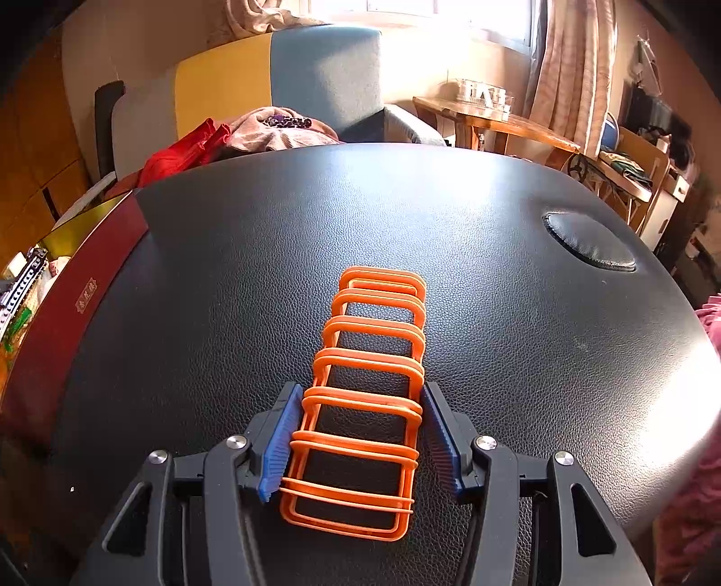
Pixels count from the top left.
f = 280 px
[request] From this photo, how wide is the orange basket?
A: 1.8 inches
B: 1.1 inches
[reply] A
